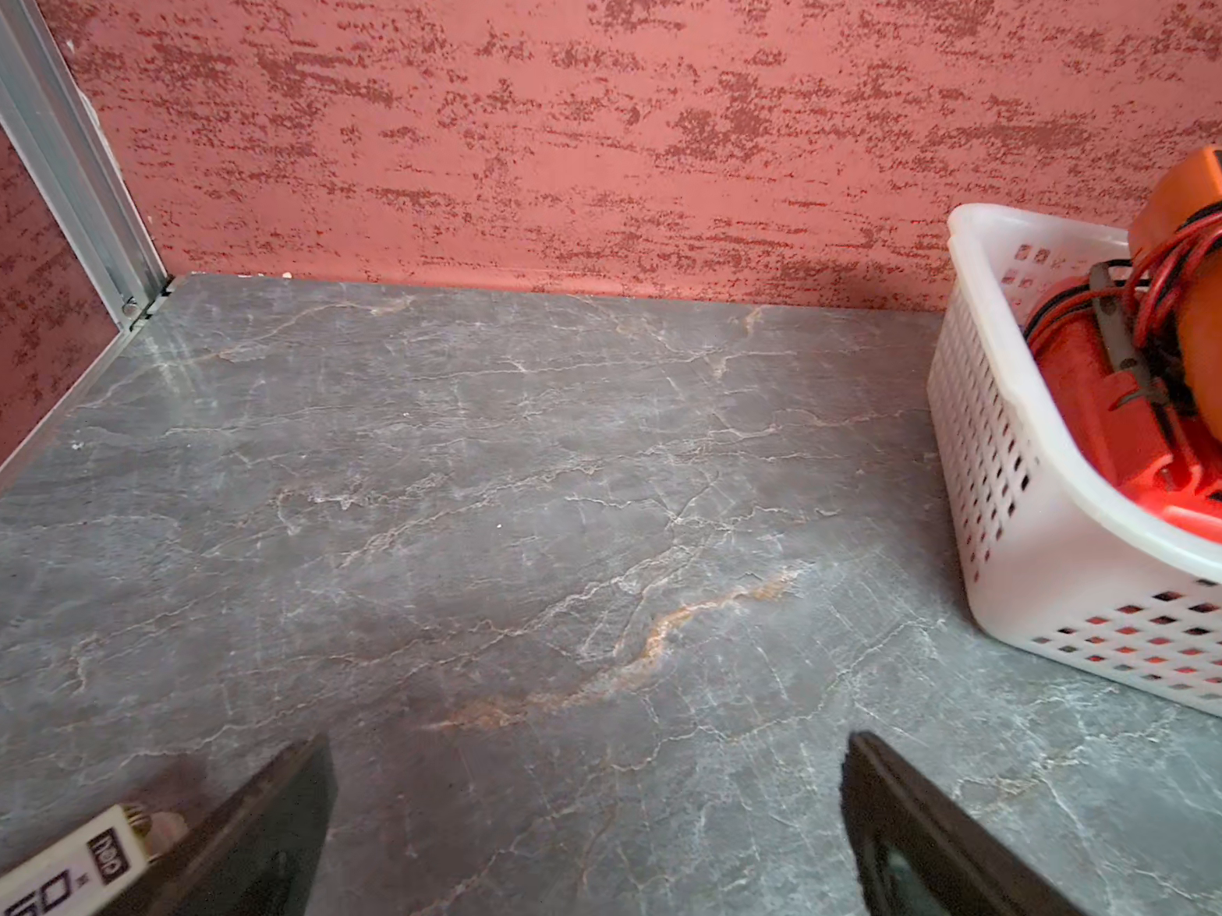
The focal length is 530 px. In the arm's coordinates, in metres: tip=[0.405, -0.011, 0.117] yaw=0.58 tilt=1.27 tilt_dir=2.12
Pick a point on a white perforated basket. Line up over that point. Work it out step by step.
White perforated basket: at (1110, 592)
Going straight down, the gripper lands at: (551, 881)
Gap right in the picture ≈ 0.187 m
Gap up in the picture ≈ 0.069 m
Picture right, in the arm's axes = (cos(yaw), sin(yaw)) = (cos(0.58), sin(0.58)) = (0.836, 0.548)
Picture up, in the arm's axes = (-sin(yaw), cos(yaw)) = (-0.548, 0.836)
Move = gap right · picture right + gap up · picture up = 0.187 · (0.836, 0.548) + 0.069 · (-0.548, 0.836) = (0.119, 0.160) m
Target = tip + move = (0.405, -0.011) + (0.119, 0.160) = (0.524, 0.149) m
Length of the move = √(0.119² + 0.160²) = 0.199 m
Already lined up (within 0.02 m)? 0.199 ≥ 0.02, so no
